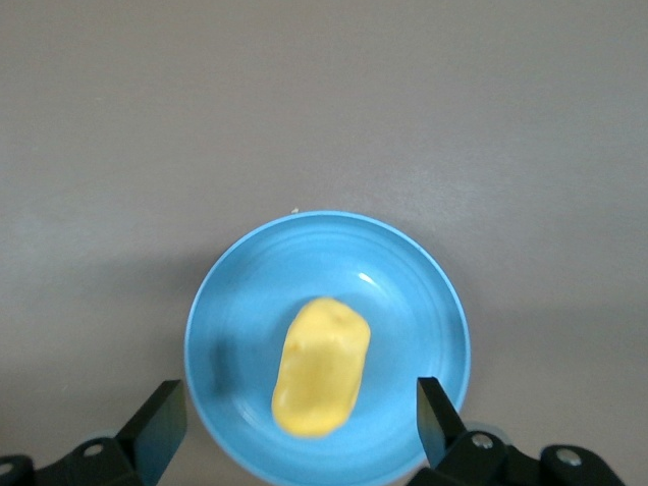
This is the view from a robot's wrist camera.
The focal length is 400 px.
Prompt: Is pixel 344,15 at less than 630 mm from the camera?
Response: yes

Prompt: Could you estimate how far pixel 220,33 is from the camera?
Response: 298 mm

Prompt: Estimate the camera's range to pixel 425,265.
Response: 274 mm

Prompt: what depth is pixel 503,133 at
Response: 287 mm

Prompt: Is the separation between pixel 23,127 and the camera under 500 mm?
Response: yes

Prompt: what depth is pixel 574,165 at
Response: 285 mm

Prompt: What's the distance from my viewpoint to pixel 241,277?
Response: 285 mm

